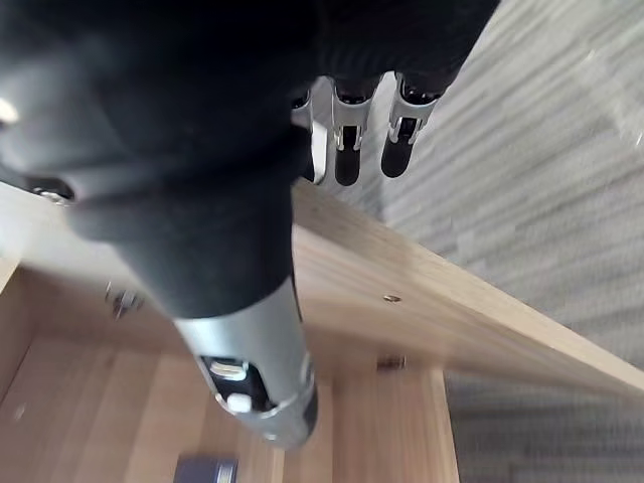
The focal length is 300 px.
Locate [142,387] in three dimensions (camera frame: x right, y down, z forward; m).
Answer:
(-0.280, 0.224, 0.502)

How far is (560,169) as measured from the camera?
2.277ft

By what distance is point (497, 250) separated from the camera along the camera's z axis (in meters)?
0.752

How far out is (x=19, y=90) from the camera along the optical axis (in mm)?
44

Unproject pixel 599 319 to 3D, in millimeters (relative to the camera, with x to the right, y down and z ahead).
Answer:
(519, 123, 547)

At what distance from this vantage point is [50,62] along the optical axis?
41 mm

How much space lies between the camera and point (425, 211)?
98.4cm

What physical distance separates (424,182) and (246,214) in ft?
3.479

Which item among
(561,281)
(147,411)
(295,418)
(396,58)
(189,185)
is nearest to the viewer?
(189,185)

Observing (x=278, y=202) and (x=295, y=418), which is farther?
(x=295, y=418)

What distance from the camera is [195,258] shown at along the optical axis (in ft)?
0.210

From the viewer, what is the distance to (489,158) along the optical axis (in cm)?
85.5

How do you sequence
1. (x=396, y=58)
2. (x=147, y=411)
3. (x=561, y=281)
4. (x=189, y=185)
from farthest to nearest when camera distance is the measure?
(x=561, y=281), (x=147, y=411), (x=396, y=58), (x=189, y=185)

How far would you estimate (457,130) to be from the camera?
98.2cm

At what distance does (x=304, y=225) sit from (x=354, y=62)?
6.4cm

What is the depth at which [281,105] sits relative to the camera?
5.8 cm

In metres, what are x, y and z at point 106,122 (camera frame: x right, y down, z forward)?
(-0.031, -0.019, 0.045)

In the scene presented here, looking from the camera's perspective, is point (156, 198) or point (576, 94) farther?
point (576, 94)

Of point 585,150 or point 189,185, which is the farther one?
point 585,150

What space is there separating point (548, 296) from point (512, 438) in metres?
0.289

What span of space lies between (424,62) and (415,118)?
7.8 centimetres

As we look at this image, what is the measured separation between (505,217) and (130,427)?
89.2 centimetres

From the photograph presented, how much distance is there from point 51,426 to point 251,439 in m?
0.290
